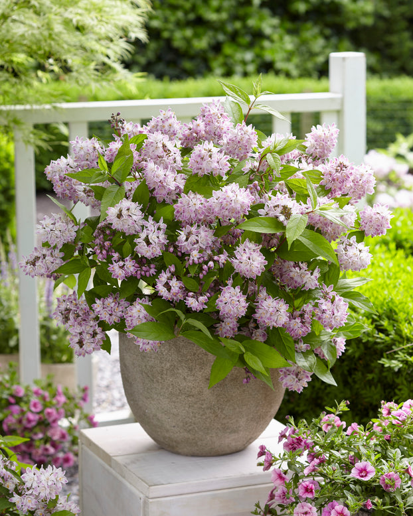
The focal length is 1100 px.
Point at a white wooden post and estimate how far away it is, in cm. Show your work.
Position in the image: (83, 213)
Opposite edges: (79, 121), (87, 410)
Apparent span = √((87 - 79)² + (410 - 121)²) = 289 px
True span ≈ 73.1 cm
Depth = focal length · true span / apparent span = 1100 · 73.1 / 289 = 278.2 cm
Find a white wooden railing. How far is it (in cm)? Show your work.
Position in the image: (185, 108)
Opposite edges: (18, 241), (363, 60)
Apparent span = √((363 - 18)² + (241 - 60)²) = 390 px
True span ≈ 96.4 cm
Depth = focal length · true span / apparent span = 1100 · 96.4 / 390 = 271.9 cm
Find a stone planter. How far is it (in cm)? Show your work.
Position in the image: (192, 401)
Opposite edges: (120, 367), (265, 428)
Apparent span = √((265 - 120)² + (428 - 367)²) = 157 px
True span ≈ 27.4 cm
Depth = focal length · true span / apparent span = 1100 · 27.4 / 157 = 192.0 cm
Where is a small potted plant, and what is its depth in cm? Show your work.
Position in the image: (210, 266)
Opposite edges: (220, 451), (223, 85)
Apparent span = √((223 - 220)² + (451 - 85)²) = 366 px
True span ≈ 61.6 cm
Depth = focal length · true span / apparent span = 1100 · 61.6 / 366 = 185.1 cm
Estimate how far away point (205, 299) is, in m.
1.788
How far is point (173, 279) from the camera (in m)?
1.803
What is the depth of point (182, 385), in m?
1.897
